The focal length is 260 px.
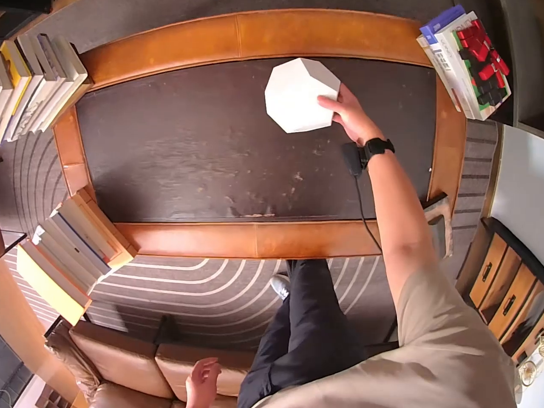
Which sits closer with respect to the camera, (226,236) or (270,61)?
(270,61)

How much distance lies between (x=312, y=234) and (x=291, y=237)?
2.53 inches

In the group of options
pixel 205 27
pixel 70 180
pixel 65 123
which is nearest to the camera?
pixel 205 27

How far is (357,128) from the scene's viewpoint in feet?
1.633

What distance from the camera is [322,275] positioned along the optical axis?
31.83 inches

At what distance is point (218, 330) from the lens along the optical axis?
5.202 feet

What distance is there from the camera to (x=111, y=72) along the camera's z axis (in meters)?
0.574

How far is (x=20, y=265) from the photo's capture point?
18.82 inches

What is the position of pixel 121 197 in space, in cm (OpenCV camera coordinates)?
(-49.4, -2.3, 76.0)

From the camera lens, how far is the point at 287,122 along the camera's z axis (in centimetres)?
54.8

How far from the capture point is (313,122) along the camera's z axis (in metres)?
0.524

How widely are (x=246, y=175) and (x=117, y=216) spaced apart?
0.477 m

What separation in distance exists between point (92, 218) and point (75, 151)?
0.243 m

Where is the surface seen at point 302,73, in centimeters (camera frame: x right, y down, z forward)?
(6.8, -25.6, 47.0)

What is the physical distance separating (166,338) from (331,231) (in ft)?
4.925

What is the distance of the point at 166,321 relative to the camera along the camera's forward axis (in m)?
1.593

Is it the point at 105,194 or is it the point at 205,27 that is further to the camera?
the point at 105,194

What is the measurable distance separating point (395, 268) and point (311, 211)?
16.62 inches

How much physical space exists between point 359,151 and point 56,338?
75.92 inches

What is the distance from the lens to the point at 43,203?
1268 mm

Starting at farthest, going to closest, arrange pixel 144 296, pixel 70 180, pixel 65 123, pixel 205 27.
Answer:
pixel 144 296 > pixel 70 180 > pixel 65 123 > pixel 205 27

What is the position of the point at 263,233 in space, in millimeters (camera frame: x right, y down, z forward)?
(-24, 89, 795)
